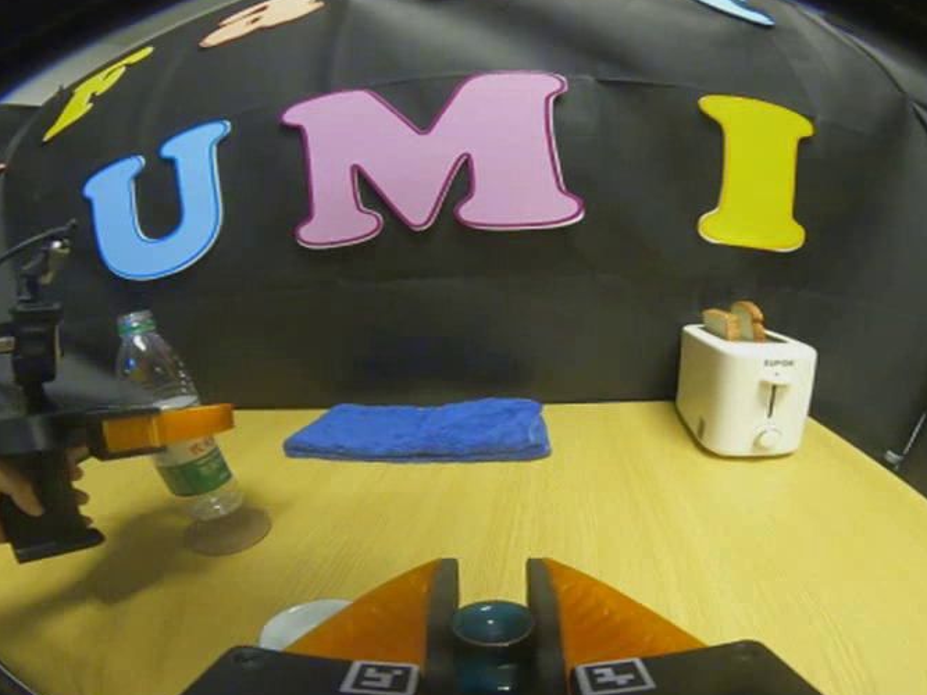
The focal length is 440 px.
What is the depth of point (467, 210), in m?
0.543
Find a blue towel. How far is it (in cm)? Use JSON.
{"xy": [489, 428], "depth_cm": 58.3}
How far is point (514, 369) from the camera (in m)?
0.666
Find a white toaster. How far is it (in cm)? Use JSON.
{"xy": [742, 375], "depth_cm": 42.7}
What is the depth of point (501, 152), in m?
0.502
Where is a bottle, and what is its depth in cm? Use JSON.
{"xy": [204, 484], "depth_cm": 33.1}
